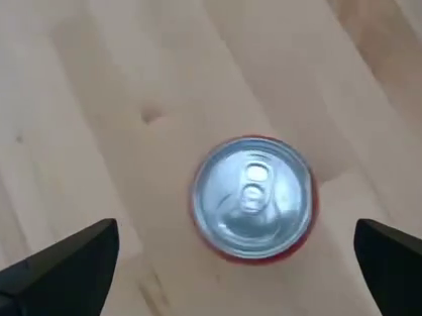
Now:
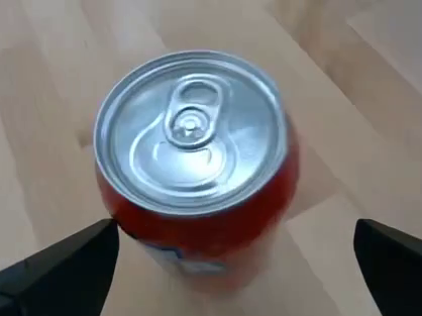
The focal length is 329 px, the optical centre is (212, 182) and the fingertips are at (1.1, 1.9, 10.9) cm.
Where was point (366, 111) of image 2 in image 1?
[390, 91]
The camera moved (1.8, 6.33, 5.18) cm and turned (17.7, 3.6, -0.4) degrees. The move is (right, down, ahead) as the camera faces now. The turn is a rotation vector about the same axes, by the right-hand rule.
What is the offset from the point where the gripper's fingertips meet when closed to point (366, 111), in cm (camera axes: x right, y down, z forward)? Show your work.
Same point in image 1: (390, 91)
Lens distortion: small
Without the rotation = (390, 91) rotated by (-17.7, -3.6, 0.4) degrees = (359, 197)
Parallax in y = 197 - 111 = 86 px
Pixels from centre = 197 - 182 = 15 px
Depth = (focal length × move down - pixels from centre × move ahead) / parallax = (329 × 6.33 - 15 × 5.18) / 86 = (2082.57 - 77.7) / 86 = 2004.87 / 86 = 23.3 cm
Right of the camera = (x - centre x) × depth / focal length = (366 - 212) × 23.3 / 329 = 10.9 cm
Down from the camera = (y - centre y) × depth / focal length = (111 - 182) × 23.3 / 329 = -5.0 cm
From the fingertips = (right, down, depth) - fingertips = (10.9, -5.0, 23.3) - (1.1, 1.9, 10.9) = (9.8, -6.9, 12.4) cm
Between the fingers? no
